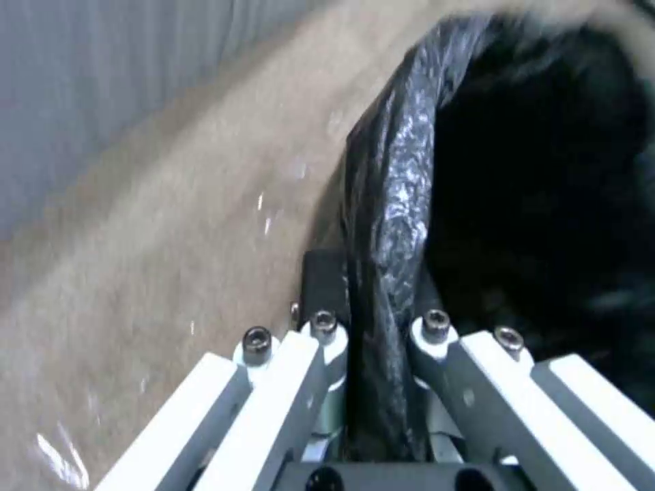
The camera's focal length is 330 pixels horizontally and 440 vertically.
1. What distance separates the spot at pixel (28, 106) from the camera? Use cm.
Maybe 27.8 cm.
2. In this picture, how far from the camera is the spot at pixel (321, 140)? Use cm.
Maybe 52.1 cm.
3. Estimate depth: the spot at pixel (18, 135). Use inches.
I'd estimate 11.1 in.
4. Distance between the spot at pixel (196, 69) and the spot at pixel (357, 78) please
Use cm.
Somewhere around 27.3 cm.
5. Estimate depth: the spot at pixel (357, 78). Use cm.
Roughly 58.7 cm from the viewpoint.
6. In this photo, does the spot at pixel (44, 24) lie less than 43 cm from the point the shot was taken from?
Yes.
